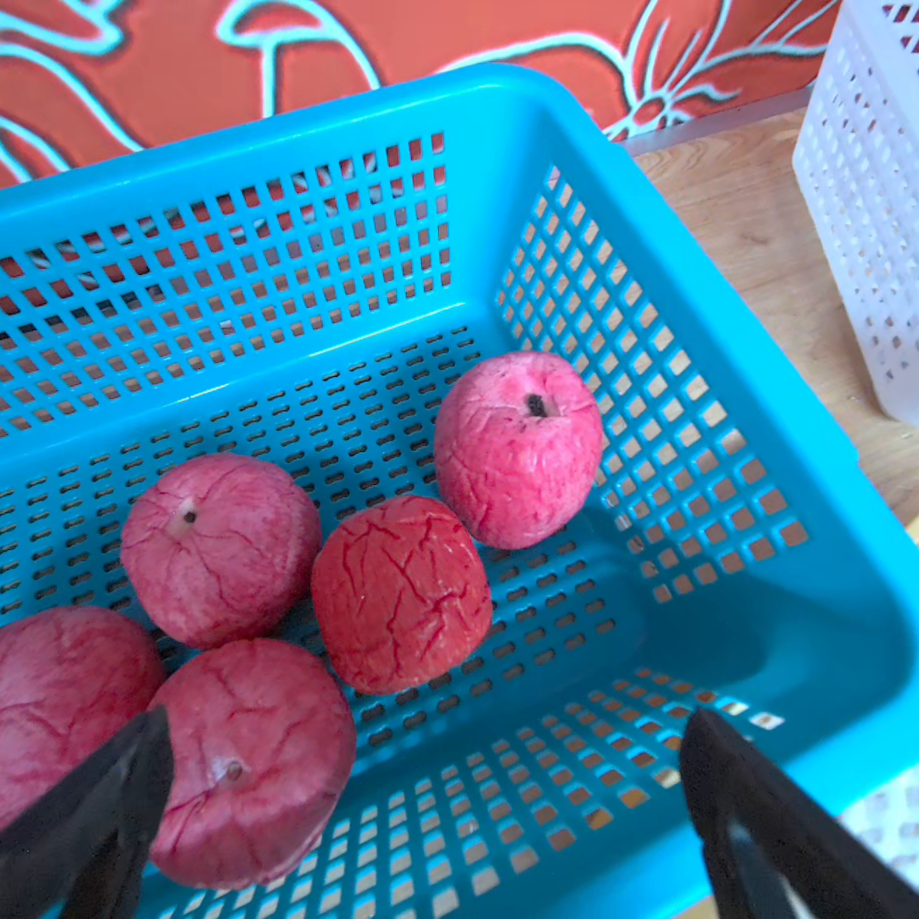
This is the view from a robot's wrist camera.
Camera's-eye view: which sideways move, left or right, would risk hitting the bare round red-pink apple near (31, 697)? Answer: left
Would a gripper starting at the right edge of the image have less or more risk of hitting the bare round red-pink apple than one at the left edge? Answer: less
